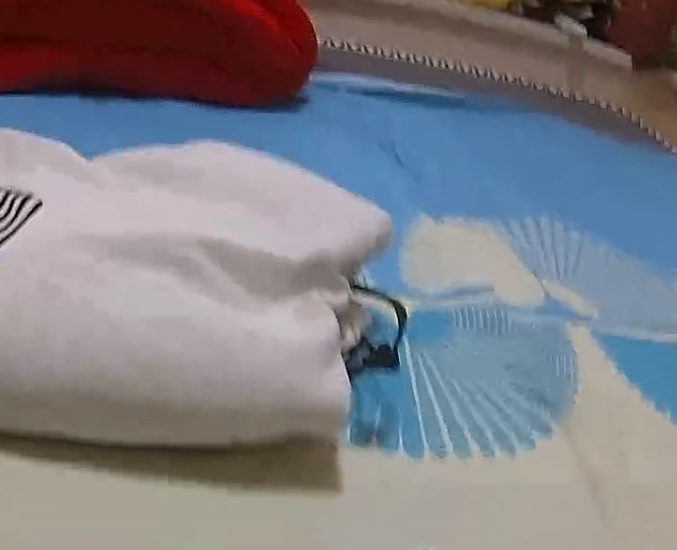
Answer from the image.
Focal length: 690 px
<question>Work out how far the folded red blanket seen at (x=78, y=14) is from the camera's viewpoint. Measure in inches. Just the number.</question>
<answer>29.4</answer>
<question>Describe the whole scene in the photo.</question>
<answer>A white folded or rolled cloth with some black stripes lies on a blue and cream patterned surface that looks like a bedsheet. A red, soft-looking bundle sits behind it at the upper left. The edge of the surface curves away at the top right, with blurry items beyond it.</answer>
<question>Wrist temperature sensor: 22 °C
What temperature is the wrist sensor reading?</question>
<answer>22 °C</answer>
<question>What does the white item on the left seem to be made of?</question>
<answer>Soft fabric</answer>
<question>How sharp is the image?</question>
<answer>Somewhat blurry</answer>
